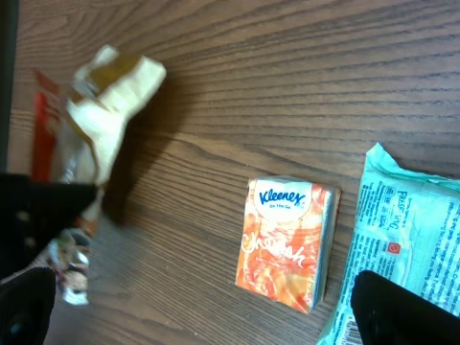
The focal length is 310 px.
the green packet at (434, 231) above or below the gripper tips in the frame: above
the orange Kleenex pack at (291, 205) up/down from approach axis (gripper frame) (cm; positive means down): 2.2
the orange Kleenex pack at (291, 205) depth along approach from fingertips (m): 0.084
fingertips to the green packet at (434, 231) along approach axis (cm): 4.5
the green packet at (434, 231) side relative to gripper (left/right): right
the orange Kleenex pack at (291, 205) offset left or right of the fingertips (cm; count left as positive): -4.9
